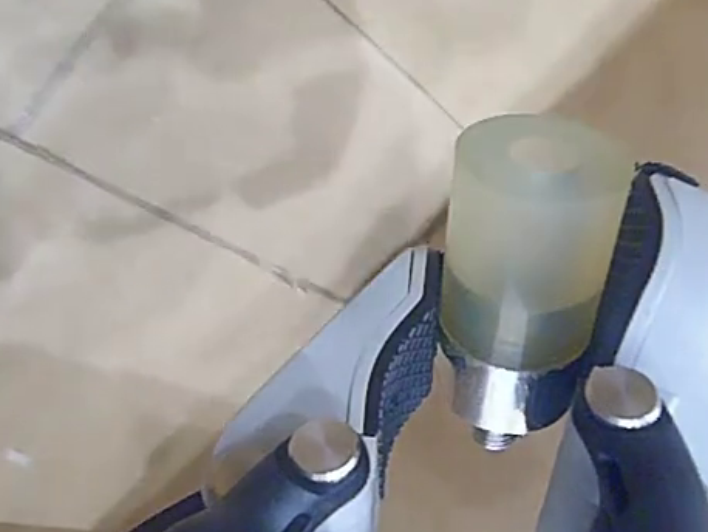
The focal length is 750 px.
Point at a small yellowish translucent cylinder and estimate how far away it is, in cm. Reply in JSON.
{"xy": [527, 237], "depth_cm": 9.9}
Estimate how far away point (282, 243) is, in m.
0.20
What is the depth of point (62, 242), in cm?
16.7
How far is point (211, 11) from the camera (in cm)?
15.1
